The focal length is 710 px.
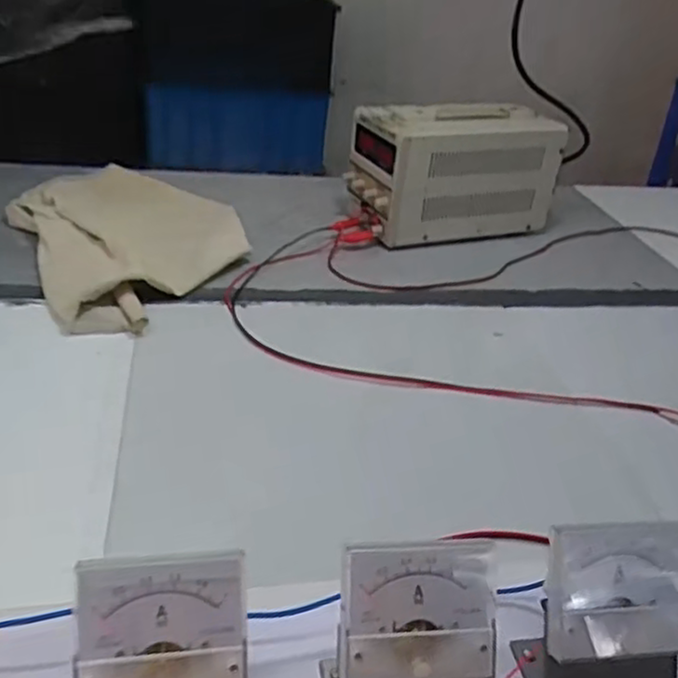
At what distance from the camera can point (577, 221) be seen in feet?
3.686

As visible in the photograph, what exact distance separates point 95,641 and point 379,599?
0.363 ft

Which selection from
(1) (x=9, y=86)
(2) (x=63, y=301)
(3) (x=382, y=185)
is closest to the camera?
(2) (x=63, y=301)

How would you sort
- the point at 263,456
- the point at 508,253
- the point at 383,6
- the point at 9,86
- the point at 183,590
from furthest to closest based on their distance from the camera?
the point at 383,6, the point at 9,86, the point at 508,253, the point at 263,456, the point at 183,590

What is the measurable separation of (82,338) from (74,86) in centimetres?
140.8

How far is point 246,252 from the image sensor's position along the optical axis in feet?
2.739

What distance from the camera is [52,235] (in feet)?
2.632

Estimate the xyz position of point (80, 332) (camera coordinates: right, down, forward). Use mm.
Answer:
(-241, -6, 664)

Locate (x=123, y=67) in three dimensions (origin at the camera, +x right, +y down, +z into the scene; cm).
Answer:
(-56.2, -70.8, 185.5)

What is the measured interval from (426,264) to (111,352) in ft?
1.519

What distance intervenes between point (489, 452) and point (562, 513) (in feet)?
0.220

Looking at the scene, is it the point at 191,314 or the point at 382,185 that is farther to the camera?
the point at 382,185

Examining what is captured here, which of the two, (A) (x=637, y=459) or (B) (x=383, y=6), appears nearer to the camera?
(A) (x=637, y=459)

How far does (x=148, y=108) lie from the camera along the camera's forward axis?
191.5cm

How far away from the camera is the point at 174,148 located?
1972 mm

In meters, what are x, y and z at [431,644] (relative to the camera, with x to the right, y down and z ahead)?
(0.038, 0.126, 0.292)

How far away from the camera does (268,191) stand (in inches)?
44.17

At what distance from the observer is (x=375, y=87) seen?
2.314 meters

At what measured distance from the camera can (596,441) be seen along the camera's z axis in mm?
561

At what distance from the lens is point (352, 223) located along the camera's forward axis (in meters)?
0.913

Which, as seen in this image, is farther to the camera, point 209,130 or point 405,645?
point 209,130

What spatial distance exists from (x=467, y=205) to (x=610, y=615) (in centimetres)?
70.5

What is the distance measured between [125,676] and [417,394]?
1.111 feet
